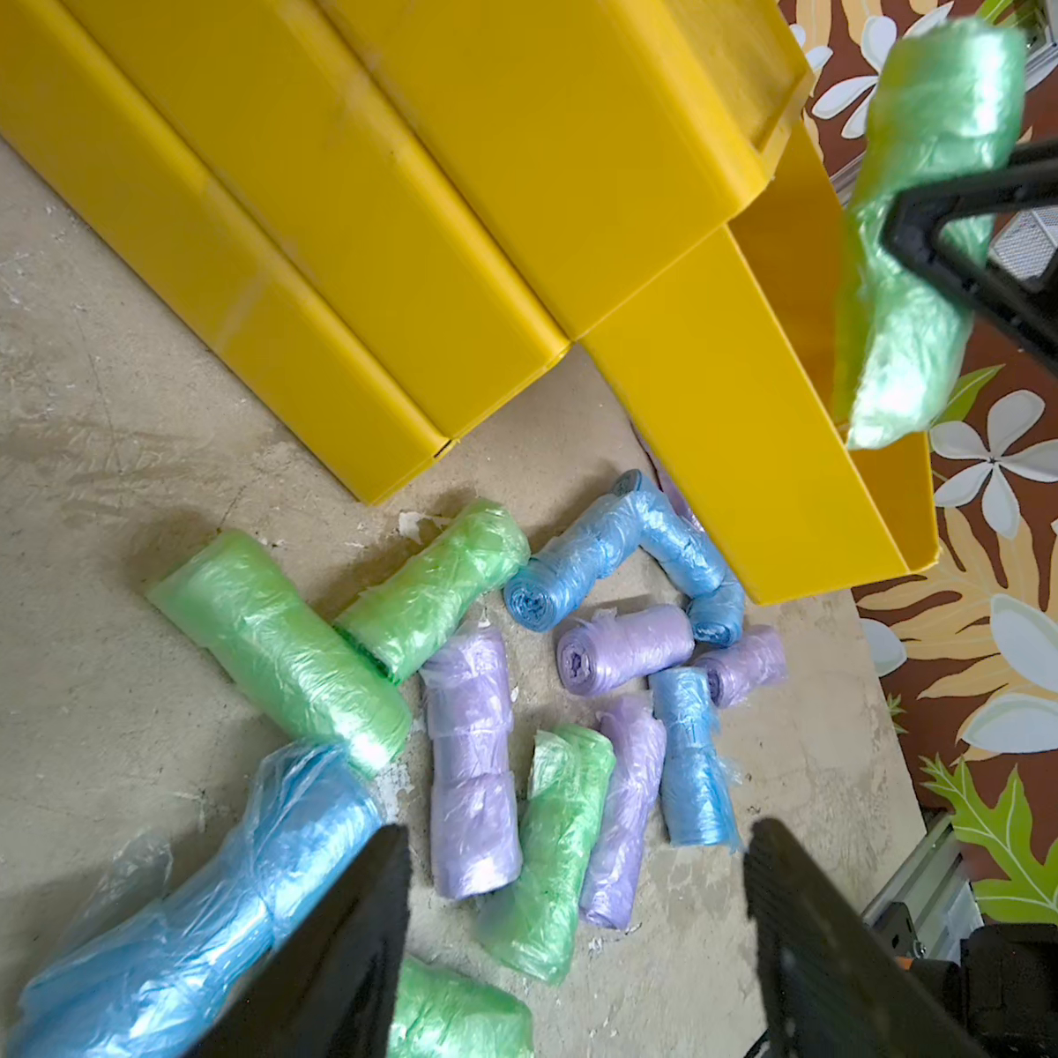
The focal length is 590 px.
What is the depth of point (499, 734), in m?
0.273
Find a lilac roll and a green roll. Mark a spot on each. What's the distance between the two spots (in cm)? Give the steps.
Lilac roll: at (467, 681), depth ~ 27.0 cm
Green roll: at (233, 604), depth ~ 21.3 cm
Gap across the image ~ 8.3 cm
Depth gap = 27.0 - 21.3 = 5.7 cm
Distance = sqrt(gap across the image**2 + depth gap**2) = sqrt(8.3**2 + 5.7**2) = 10.1 cm
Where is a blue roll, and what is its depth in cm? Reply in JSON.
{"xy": [696, 802], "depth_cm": 35.7}
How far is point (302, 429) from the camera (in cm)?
26.9
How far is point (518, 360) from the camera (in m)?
0.203
